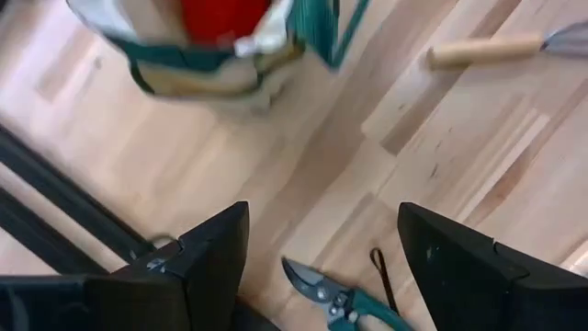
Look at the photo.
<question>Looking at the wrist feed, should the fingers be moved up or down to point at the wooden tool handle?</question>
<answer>up</answer>
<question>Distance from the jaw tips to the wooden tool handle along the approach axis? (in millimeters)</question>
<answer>about 173mm</answer>
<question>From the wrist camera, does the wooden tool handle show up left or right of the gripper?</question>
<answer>right</answer>
